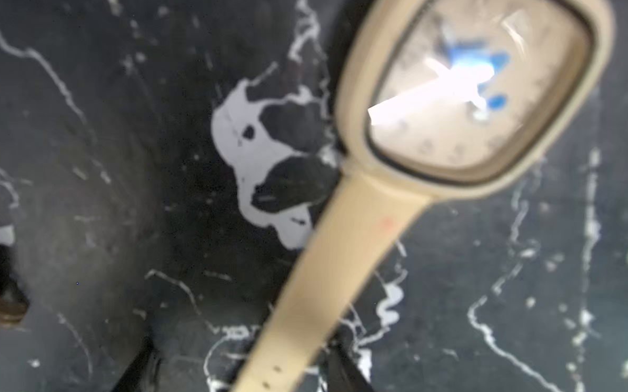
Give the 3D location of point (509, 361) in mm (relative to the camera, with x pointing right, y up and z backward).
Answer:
(53, -43, -115)

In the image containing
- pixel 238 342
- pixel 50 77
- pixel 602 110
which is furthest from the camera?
pixel 238 342

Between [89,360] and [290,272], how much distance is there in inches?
2.52

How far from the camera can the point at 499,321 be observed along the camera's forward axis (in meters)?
0.105

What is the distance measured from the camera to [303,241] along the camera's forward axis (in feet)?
0.274

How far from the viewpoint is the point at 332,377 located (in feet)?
0.303

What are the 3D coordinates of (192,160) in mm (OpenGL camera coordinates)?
(-25, 7, -68)

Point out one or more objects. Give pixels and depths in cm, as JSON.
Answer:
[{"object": "cream watch", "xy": [475, 78], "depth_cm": 6.3}]

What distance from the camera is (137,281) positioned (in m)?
0.082

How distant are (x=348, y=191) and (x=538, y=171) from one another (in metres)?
0.037

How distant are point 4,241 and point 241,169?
0.058m

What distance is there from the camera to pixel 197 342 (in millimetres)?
97

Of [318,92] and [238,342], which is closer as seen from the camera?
[318,92]

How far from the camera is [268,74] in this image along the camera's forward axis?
0.062m

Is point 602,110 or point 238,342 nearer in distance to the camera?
point 602,110

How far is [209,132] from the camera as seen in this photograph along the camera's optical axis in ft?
0.216

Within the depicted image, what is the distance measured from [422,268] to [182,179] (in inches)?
2.33

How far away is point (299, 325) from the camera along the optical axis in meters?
0.096
